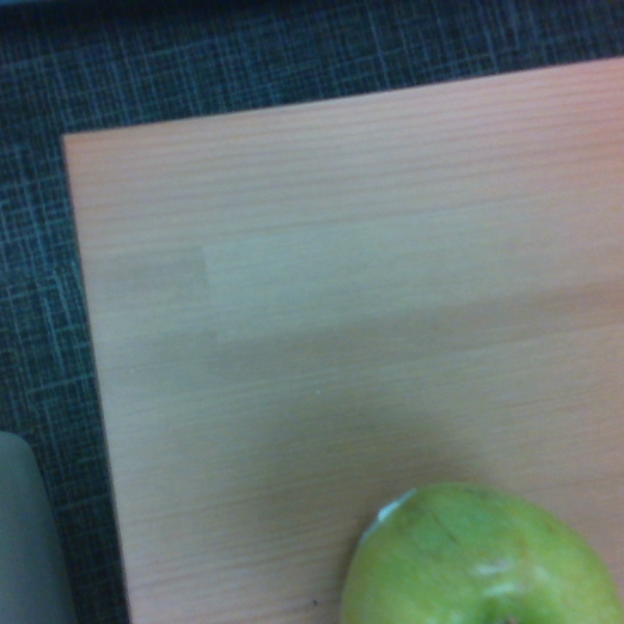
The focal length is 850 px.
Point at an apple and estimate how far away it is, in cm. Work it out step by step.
Location: (468, 582)
Edges: (346, 579), (612, 579)
Span in pixels = 612 − 346 = 266 px
True span ≈ 6.1 cm
Distance = focal length × true span ÷ span in pixels = 850 × 6.1 ÷ 266 = 19.5 cm
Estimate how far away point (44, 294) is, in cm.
61.1
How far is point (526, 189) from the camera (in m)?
0.26
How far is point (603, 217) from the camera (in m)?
0.26
